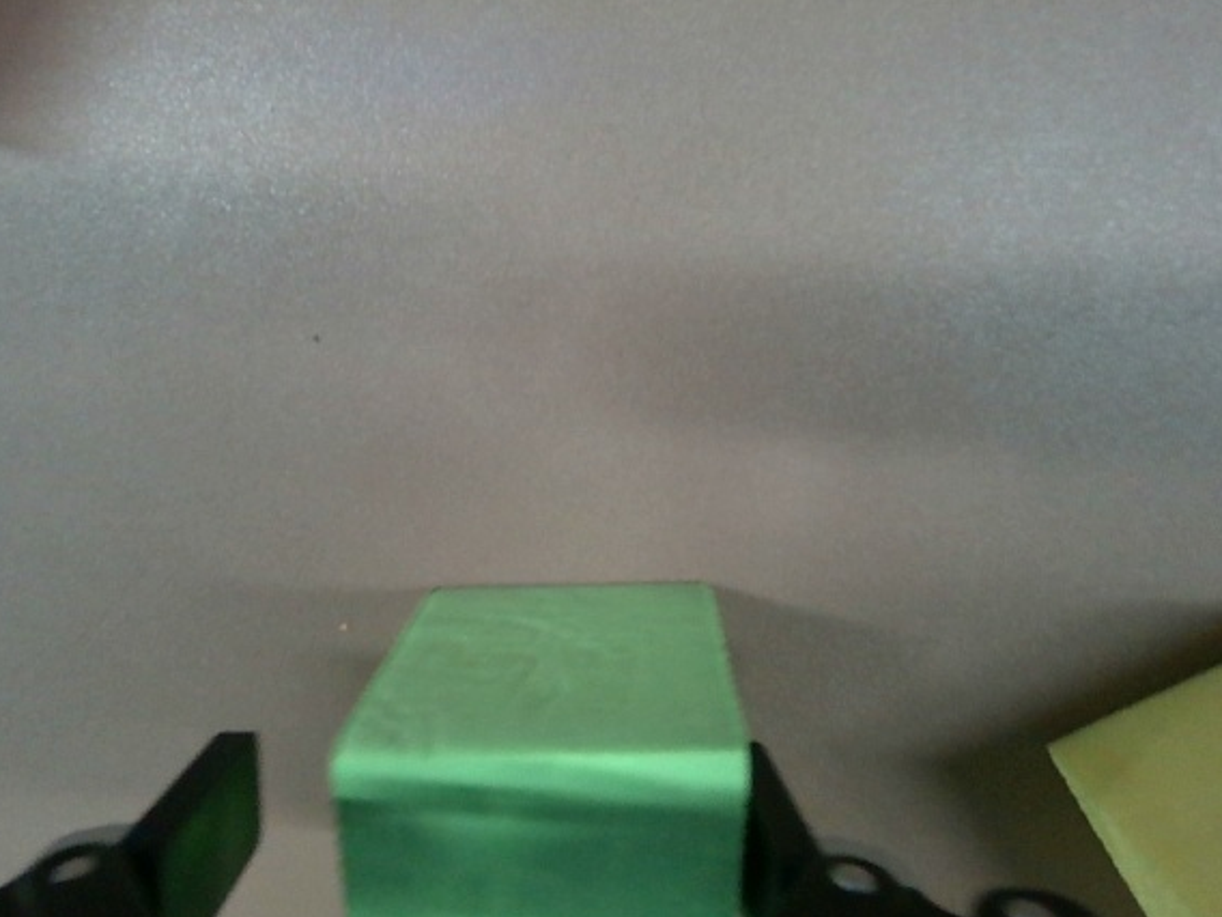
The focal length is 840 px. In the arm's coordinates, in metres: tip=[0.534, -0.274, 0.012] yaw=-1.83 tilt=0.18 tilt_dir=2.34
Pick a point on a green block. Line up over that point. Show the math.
Green block: at (543, 782)
Going straight down, the gripper lands at: (490, 785)
Gap right in the picture ≈ 0.015 m
Gap up in the picture ≈ 0.031 m
Picture right, in the arm's axes = (cos(yaw), sin(yaw)) = (cos(-1.83), sin(-1.83)) = (-0.256, -0.967)
Picture up, in the arm's axes = (-sin(yaw), cos(yaw)) = (0.967, -0.256)
Move = gap right · picture right + gap up · picture up = 0.015 · (-0.256, -0.967) + 0.031 · (0.967, -0.256) = (0.026, -0.022) m
New position = tip + move = (0.534, -0.274) + (0.026, -0.022) = (0.560, -0.296) m
Length of the move = √(0.026² + (-0.022)²) = 0.034 m
Already lined up (within 0.02 m)? 0.034 ≥ 0.02, so no
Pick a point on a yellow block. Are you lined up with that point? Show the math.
Yellow block: at (1145, 771)
Going straight down, the gripper lands at: (490, 785)
Gap right in the picture ≈ 0.124 m
Gap up in the picture ≈ 0.006 m
Picture right, in the arm's axes = (cos(yaw), sin(yaw)) = (cos(-1.83), sin(-1.83)) = (-0.256, -0.967)
Picture up, in the arm's axes = (-sin(yaw), cos(yaw)) = (0.967, -0.256)
Move = gap right · picture right + gap up · picture up = 0.124 · (-0.256, -0.967) + 0.006 · (0.967, -0.256) = (-0.026, -0.121) m
New position = tip + move = (0.534, -0.274) + (-0.026, -0.121) = (0.508, -0.395) m
Length of the move = √((-0.026)² + (-0.121)²) = 0.124 m
Lined up (within 0.02 m)? 0.124 ≥ 0.02, so no
